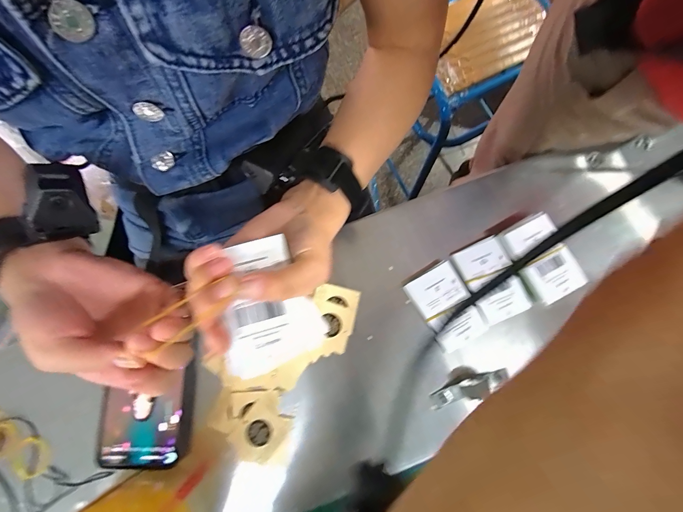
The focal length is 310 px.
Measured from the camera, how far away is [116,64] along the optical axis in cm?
15.8

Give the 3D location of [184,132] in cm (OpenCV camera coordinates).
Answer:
(-11.0, -8.7, 21.6)

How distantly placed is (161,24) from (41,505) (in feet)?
1.349

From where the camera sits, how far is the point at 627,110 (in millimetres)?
262

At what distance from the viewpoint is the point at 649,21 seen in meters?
0.227

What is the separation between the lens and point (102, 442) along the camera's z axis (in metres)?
0.276

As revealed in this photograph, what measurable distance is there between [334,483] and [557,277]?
13.32 inches

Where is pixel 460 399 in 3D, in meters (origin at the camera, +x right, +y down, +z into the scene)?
(0.111, 0.134, 0.286)

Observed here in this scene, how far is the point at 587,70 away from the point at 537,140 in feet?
0.289

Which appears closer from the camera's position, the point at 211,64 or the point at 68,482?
the point at 211,64

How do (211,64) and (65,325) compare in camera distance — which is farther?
(65,325)

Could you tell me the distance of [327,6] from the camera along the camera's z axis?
0.161 m

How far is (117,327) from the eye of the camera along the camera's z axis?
0.210m

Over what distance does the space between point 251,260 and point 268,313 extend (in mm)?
36

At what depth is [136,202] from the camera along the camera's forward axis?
0.351 m

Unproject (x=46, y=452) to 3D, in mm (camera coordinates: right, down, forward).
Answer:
(-278, 185, 289)

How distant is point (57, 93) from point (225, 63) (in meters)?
0.092

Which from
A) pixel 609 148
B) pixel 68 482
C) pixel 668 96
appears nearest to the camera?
pixel 668 96

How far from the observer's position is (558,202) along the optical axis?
0.330 meters

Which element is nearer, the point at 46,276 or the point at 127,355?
the point at 127,355

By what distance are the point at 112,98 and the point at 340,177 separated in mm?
154

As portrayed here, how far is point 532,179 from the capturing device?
1.143 feet

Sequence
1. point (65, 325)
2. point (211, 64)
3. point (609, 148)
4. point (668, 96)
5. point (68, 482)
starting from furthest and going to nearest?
point (609, 148) > point (68, 482) > point (668, 96) > point (65, 325) > point (211, 64)
